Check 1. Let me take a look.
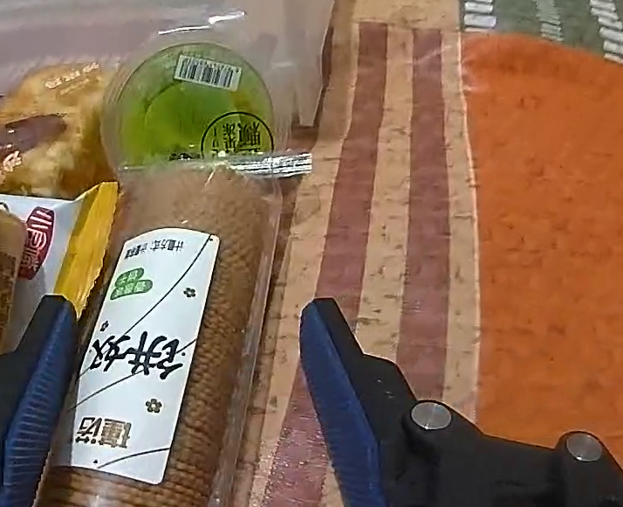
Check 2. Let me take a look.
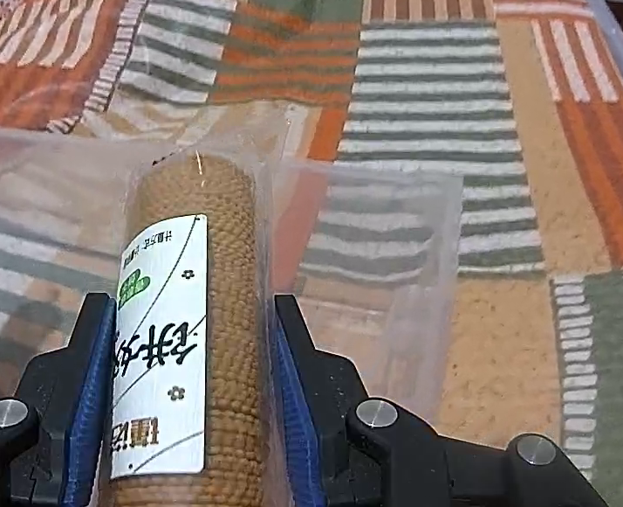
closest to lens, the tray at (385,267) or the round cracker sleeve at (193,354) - The round cracker sleeve.
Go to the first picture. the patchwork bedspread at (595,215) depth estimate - 6.3 inches.
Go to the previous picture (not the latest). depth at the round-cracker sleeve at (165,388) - 3.8 inches.
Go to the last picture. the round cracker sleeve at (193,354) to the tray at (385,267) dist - 6.6 inches.
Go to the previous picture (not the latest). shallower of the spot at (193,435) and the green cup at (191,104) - The spot at (193,435).
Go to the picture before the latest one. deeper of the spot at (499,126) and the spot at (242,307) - The spot at (499,126).
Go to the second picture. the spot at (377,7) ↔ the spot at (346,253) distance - 11.8 inches.
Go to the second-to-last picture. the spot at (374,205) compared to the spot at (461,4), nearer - The spot at (374,205).
